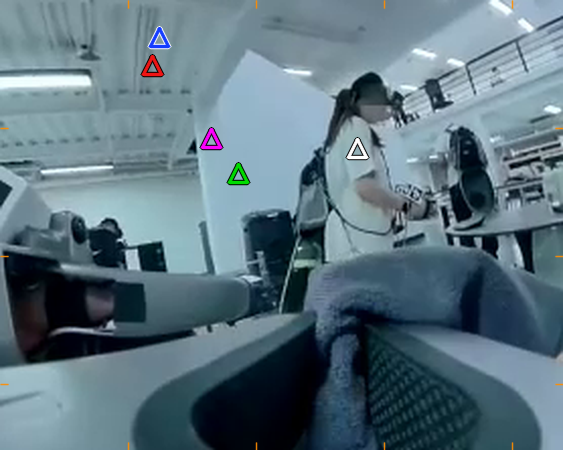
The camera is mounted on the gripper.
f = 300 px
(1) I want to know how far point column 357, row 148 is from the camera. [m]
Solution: 1.21
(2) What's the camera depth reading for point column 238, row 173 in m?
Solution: 3.63
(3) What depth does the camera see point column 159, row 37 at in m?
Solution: 2.34
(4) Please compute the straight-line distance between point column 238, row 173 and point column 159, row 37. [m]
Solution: 1.72
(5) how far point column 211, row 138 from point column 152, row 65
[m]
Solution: 1.00
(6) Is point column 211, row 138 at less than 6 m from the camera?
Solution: Yep
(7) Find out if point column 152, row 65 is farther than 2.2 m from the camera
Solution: Yep
